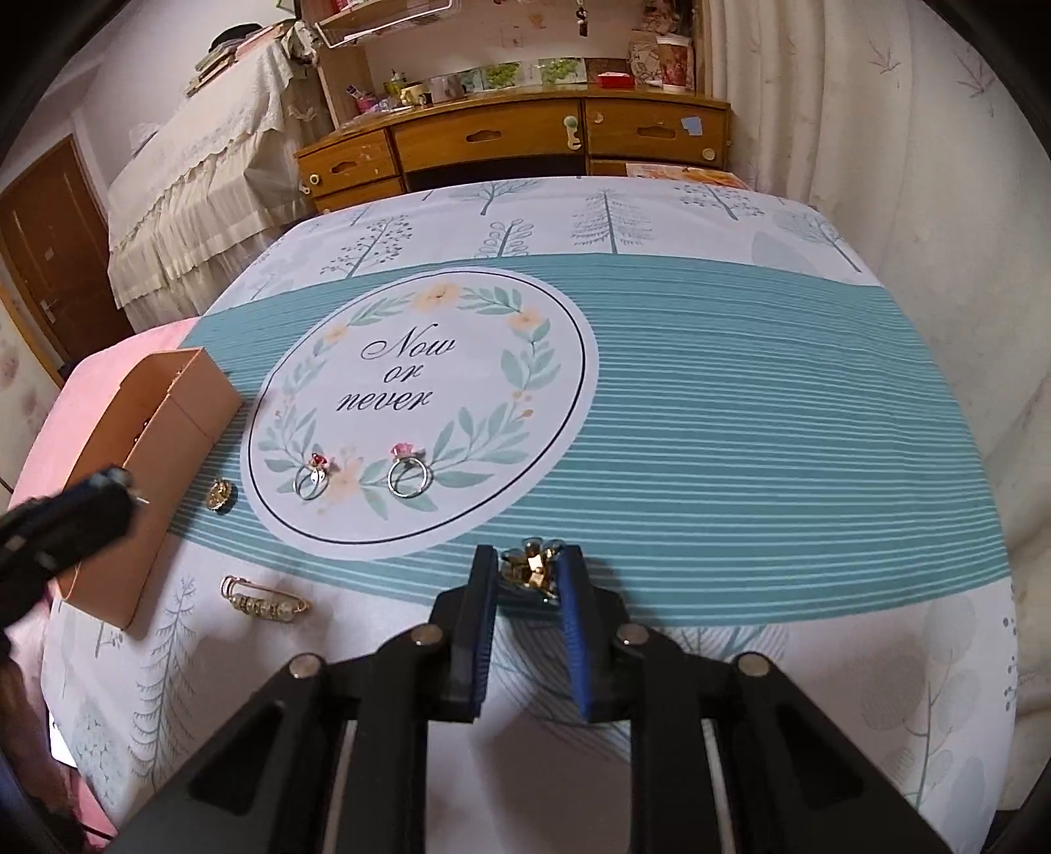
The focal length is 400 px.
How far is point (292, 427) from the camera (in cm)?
18.9
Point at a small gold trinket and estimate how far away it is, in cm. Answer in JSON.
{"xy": [221, 493], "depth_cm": 16.5}
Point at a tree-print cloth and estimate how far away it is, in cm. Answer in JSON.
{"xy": [772, 472], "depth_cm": 14.0}
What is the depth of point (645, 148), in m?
0.714
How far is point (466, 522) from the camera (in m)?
0.146
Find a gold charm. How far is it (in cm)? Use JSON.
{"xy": [527, 567], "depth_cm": 12.2}
